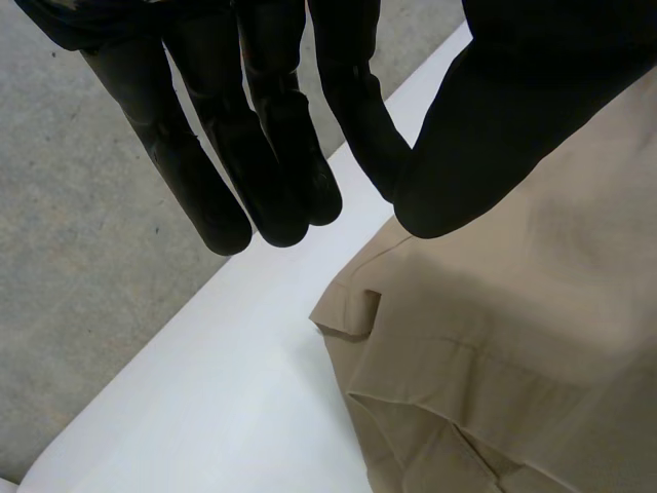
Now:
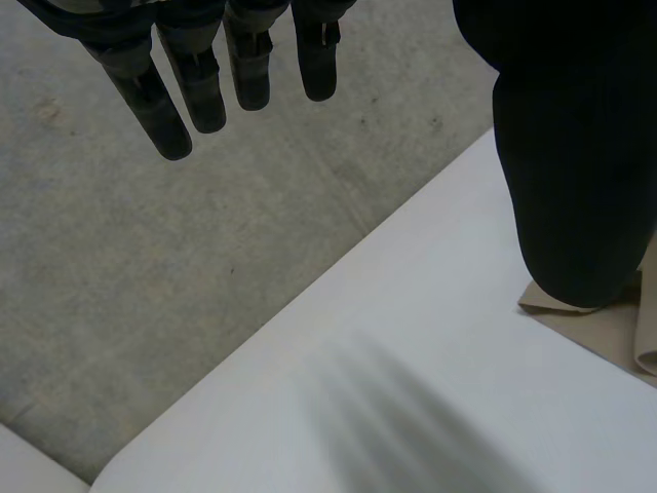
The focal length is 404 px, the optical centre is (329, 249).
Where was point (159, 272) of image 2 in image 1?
[67, 239]
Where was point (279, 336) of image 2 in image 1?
[215, 296]
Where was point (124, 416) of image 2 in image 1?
[51, 404]
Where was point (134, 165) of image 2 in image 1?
[13, 112]
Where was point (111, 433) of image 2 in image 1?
[37, 425]
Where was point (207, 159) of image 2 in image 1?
[107, 101]
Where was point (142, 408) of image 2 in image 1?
[71, 393]
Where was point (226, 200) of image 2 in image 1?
[137, 150]
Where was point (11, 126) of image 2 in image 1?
out of view
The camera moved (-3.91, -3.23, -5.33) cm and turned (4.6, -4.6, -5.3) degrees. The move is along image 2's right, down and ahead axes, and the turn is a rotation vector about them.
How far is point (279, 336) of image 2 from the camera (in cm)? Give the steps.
Same point in image 1: (215, 296)
Lens distortion: small
With the camera's turn undone = (215, 296) rotated by (-4.6, 4.6, 5.3) degrees = (243, 319)
Shift in x = 243 - 279 = -36 px
Pixels from centre = 243 - 329 = -86 px
Depth = (focal length * move right - pixels from centre * move ahead) / shift = (404 * (-3.91) - (-86) * (-5.33)) / (-36) = (-1579.64 - 458.38) / (-36) = -2038.02 / (-36) = 56.6 cm
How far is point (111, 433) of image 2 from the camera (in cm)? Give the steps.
Same point in image 1: (37, 425)
Lens distortion: small
With the camera's turn undone = (37, 425) rotated by (-4.6, 4.6, 5.3) degrees = (59, 428)
Shift in x = 59 - 111 = -52 px
Pixels from centre = 59 - 329 = -270 px
Depth = (focal length * move right - pixels from centre * move ahead) / shift = (404 * (-3.91) - (-270) * (-5.33)) / (-52) = (-1579.64 - 1439.1) / (-52) = -3018.74 / (-52) = 58.1 cm
